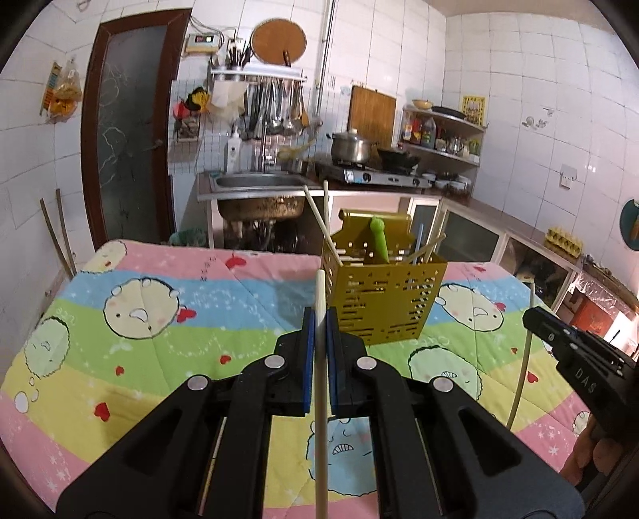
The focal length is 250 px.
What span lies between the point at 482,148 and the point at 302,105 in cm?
154.4

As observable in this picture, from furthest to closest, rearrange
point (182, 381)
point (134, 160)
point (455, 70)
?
point (455, 70)
point (134, 160)
point (182, 381)

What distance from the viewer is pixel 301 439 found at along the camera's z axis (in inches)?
7.55

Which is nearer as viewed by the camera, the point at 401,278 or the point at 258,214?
the point at 401,278

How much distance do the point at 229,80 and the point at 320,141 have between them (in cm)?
73.9

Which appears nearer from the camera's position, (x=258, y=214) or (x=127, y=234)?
(x=258, y=214)

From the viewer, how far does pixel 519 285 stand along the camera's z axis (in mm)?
466

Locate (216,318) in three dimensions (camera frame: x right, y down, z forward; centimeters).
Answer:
(-14.6, 9.2, 32.1)

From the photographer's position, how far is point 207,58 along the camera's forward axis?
39.06 inches

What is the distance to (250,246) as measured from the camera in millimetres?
1487

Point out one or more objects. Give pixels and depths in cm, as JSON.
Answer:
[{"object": "mustard-yellow slotted caddy", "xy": [383, 298], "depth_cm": 28.8}, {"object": "quilt", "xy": [160, 335], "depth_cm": 27.0}]

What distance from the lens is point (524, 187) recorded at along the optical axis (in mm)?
1382

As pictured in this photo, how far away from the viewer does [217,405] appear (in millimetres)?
61

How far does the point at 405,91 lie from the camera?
168.3 centimetres

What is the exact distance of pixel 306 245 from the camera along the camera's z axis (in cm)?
143.6

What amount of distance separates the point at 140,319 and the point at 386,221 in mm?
383

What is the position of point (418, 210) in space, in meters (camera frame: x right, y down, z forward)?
(0.652, -0.287, 1.521)

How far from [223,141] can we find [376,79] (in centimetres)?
124.9
